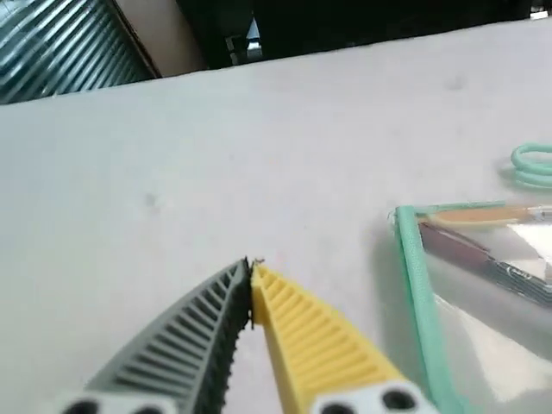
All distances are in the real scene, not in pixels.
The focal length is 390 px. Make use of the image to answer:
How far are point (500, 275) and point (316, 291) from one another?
100 mm

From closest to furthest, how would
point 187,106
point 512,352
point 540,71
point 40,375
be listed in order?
point 512,352, point 40,375, point 540,71, point 187,106

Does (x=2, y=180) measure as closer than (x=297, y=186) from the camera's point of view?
No

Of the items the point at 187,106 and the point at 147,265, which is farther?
the point at 187,106

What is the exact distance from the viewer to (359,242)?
0.245 metres

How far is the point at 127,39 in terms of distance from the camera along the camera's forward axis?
0.950 metres

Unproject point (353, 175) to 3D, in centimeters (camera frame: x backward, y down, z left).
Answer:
(-28.8, -2.4, -5.7)

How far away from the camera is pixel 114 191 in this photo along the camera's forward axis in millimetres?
330

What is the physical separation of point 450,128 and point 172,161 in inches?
9.12

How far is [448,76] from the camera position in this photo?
352mm

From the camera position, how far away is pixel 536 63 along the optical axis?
1.116 ft

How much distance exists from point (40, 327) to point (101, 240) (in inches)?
2.78

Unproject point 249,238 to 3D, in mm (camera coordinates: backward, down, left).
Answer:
(-265, 21, 18)

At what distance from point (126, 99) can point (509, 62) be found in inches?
15.30

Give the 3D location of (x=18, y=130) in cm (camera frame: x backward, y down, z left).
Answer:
(-44.1, -8.7, 29.1)

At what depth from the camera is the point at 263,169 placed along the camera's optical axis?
31.2 centimetres

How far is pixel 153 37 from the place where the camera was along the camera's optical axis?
3.350 ft

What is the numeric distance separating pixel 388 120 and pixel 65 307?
0.910ft

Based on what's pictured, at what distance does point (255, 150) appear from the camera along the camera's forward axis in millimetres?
332

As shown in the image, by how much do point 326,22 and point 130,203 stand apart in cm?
45.3

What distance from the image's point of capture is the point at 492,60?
0.356 metres

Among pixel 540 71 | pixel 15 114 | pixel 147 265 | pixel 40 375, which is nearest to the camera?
pixel 40 375

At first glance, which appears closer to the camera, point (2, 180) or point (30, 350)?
point (30, 350)
